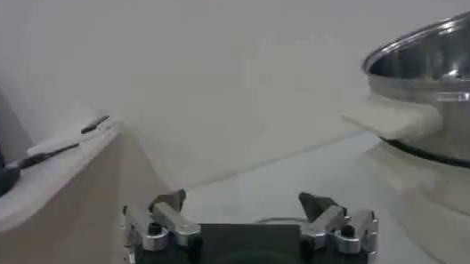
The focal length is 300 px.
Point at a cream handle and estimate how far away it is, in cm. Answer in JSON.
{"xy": [397, 119], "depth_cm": 24.4}
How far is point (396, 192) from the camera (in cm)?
26.8
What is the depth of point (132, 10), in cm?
58.7
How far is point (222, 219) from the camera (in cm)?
53.5
